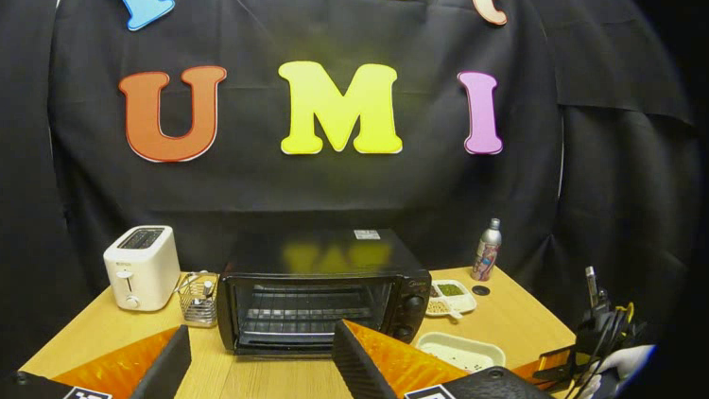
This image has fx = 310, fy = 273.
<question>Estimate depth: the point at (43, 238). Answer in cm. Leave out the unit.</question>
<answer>48.1</answer>
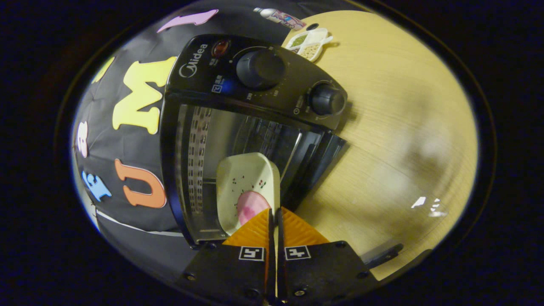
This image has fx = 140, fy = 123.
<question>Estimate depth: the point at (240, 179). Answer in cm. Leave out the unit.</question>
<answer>18.6</answer>
